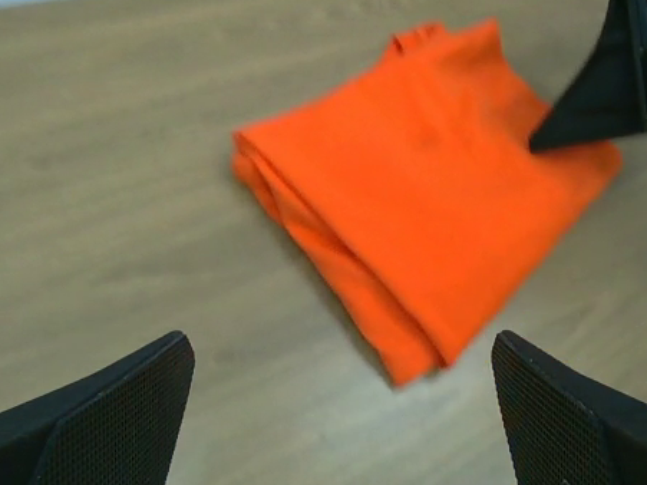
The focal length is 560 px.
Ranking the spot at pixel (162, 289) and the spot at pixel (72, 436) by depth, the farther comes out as the spot at pixel (162, 289).
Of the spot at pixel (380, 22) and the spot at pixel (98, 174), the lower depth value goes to the spot at pixel (98, 174).
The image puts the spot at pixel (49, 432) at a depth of 3.4 inches.
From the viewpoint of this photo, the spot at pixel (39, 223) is 13.8 inches away.
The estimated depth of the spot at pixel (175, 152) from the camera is 15.5 inches.
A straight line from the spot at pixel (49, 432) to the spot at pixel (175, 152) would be 12.8 inches long.
